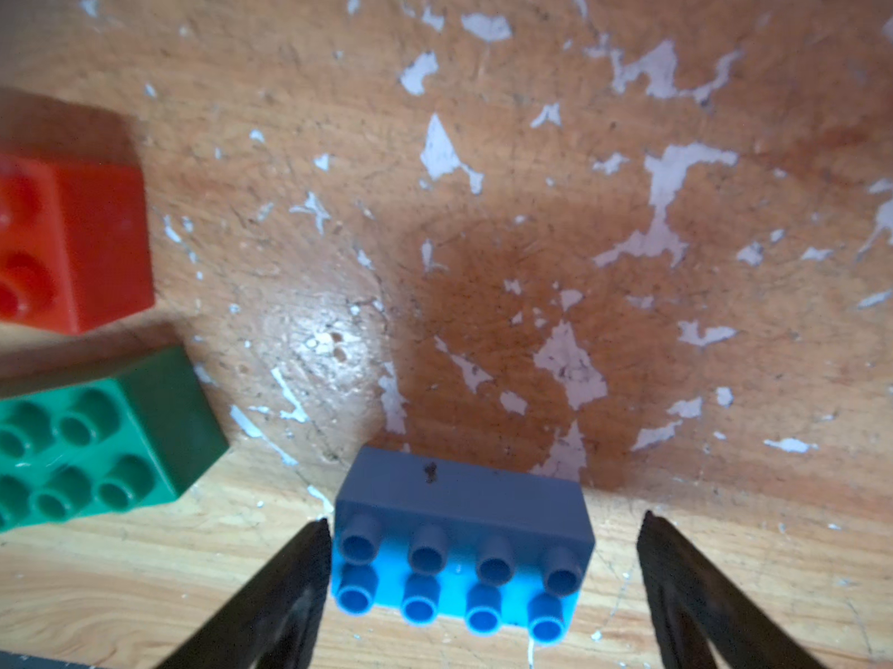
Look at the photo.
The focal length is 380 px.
Question: If the small blue brick @ column 469, row 542 and the green brick @ column 100, row 437 were packed in a box in reverse order from how the photo shows them, which side would the green brick @ column 100, row 437 be on, right or left?
(A) right
(B) left
Answer: A

Question: Placing cropped thumbnails of the small blue brick @ column 469, row 542 and the green brick @ column 100, row 437 side by side in their original left-to-right order, which would be at the right end, the green brick @ column 100, row 437 or the small blue brick @ column 469, row 542?
(A) the small blue brick
(B) the green brick
Answer: A

